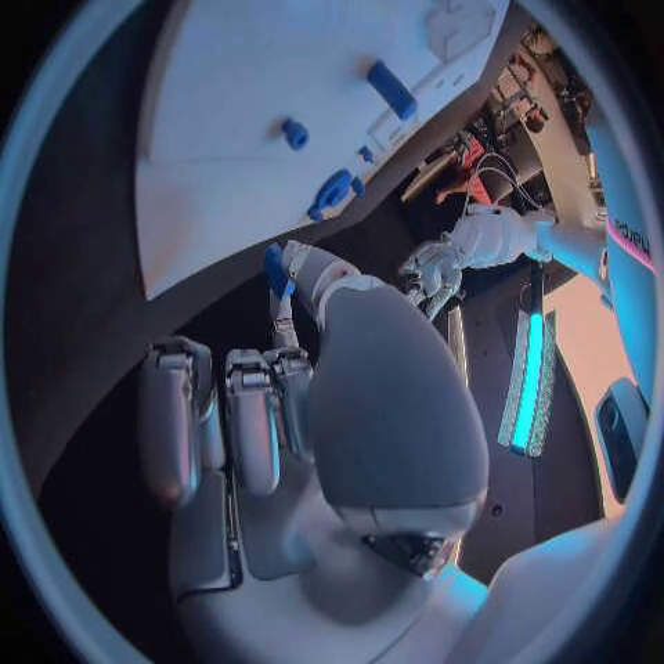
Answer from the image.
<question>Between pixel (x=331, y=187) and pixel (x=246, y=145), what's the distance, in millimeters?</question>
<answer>163 mm</answer>
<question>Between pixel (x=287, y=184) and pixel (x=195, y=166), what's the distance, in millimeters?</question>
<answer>110 mm</answer>
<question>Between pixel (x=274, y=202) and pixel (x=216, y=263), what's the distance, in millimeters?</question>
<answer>86 mm</answer>
